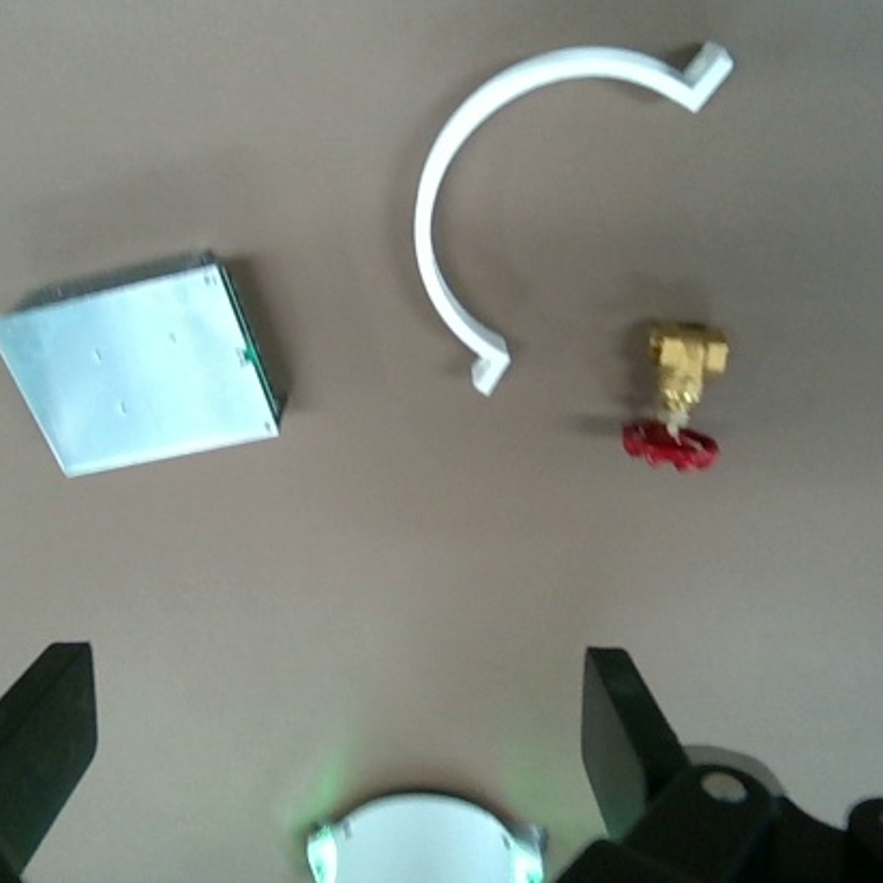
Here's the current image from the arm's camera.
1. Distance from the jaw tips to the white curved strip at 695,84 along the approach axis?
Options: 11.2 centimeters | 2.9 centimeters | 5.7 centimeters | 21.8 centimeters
21.8 centimeters
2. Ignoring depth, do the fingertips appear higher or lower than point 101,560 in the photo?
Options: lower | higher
lower
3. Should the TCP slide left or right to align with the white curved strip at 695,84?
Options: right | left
right
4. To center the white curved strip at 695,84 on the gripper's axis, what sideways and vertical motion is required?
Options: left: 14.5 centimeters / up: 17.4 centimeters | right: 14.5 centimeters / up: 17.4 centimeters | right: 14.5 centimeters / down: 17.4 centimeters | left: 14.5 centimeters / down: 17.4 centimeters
right: 14.5 centimeters / up: 17.4 centimeters
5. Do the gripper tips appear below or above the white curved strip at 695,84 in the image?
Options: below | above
below
